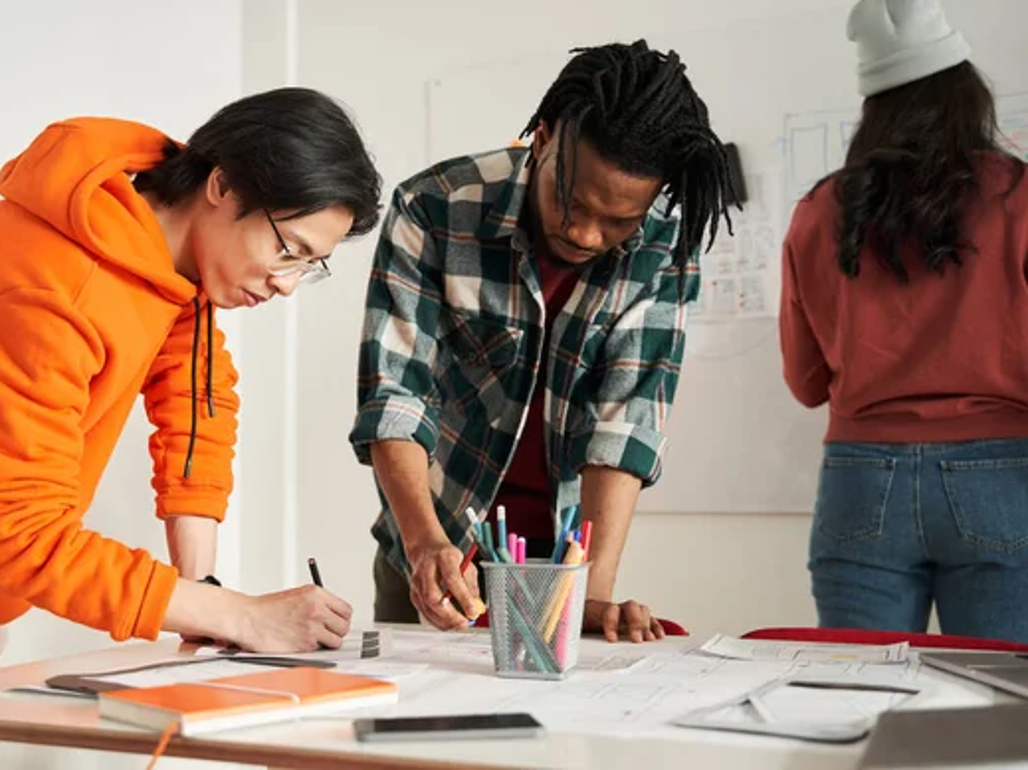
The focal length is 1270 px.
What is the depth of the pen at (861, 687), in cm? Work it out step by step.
Edge pixels: (787, 682), (920, 690)
Actual span parallel to the image plane: about 10.6 cm
Span in pixels = sqrt((920 - 787)^2 + (690 - 682)^2) = 133 px
Depth = focal length * actual span / span in pixels = 1270 * 10.6 / 133 = 101.2 cm
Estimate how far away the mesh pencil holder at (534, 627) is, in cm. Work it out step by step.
Edge pixels: (534, 560), (534, 678)
Actual span parallel to the image plane: about 10.3 cm
Span in pixels = 678 - 560 = 118 px
Depth = focal length * actual span / span in pixels = 1270 * 10.3 / 118 = 110.9 cm
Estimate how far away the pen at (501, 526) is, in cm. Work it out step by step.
Edge pixels: (500, 504), (502, 548)
Actual span parallel to the image plane: about 4.0 cm
Span in pixels = sqrt((502 - 500)^2 + (548 - 504)^2) = 44 px
Depth = focal length * actual span / span in pixels = 1270 * 4.0 / 44 = 115.5 cm
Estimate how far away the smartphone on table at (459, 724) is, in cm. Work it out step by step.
Edge pixels: (353, 729), (540, 723)
Actual span parallel to the image plane: about 12.5 cm
Span in pixels = sqrt((540 - 353)^2 + (729 - 723)^2) = 187 px
Depth = focal length * actual span / span in pixels = 1270 * 12.5 / 187 = 84.9 cm
